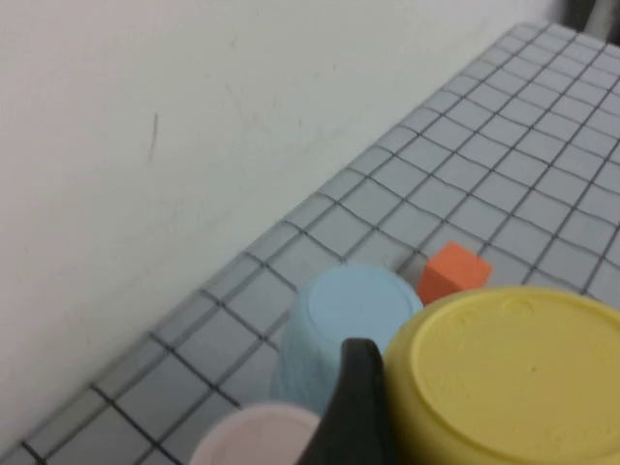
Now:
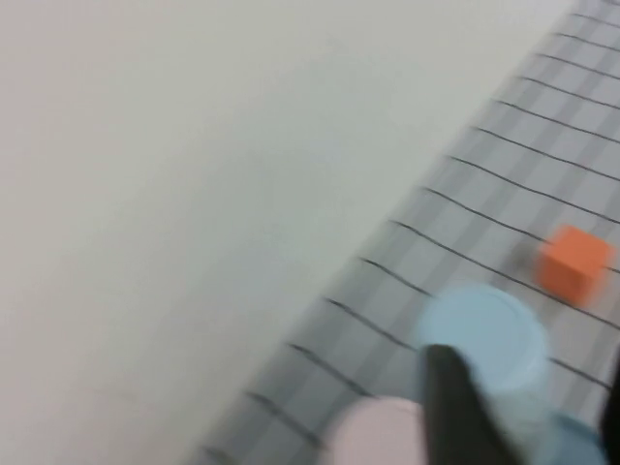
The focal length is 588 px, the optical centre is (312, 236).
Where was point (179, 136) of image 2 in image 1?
[75, 78]
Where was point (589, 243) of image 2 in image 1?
[478, 264]
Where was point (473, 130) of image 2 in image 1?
[377, 150]
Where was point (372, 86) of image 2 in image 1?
[289, 80]
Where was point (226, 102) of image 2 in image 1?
[134, 53]
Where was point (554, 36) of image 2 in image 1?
[458, 78]
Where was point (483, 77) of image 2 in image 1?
[392, 102]
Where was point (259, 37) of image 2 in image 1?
out of view
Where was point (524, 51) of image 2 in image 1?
[430, 86]
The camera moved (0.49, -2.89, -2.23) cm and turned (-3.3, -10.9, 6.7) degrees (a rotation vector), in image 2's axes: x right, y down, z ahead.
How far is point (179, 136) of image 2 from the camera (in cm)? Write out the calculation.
In image 1: (75, 78)
Lens distortion: small
Without the rotation = (75, 78) rotated by (3.3, 10.9, -6.7) degrees = (177, 73)
Disparity in y = 73 − 136 = -63 px
Pixels from centre = 73 − 236 = -163 px
Depth = (focal length × move down − pixels from centre × move ahead) / disparity = (588 × (-2.89) − (-163) × (-2.23)) / (-63) = (-1699.32 − 363.49) / (-63) = -2062.81 / (-63) = 32.7 cm
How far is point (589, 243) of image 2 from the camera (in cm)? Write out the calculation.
In image 1: (478, 264)
Lens distortion: small
Without the rotation = (478, 264) rotated by (3.3, 10.9, -6.7) degrees = (607, 203)
Disparity in y = 203 − 243 = -40 px
Pixels from centre = 203 − 236 = -33 px
Depth = (focal length × move down − pixels from centre × move ahead) / disparity = (588 × (-2.89) − (-33) × (-2.23)) / (-40) = (-1699.32 − 73.59) / (-40) = -1772.91 / (-40) = 44.3 cm
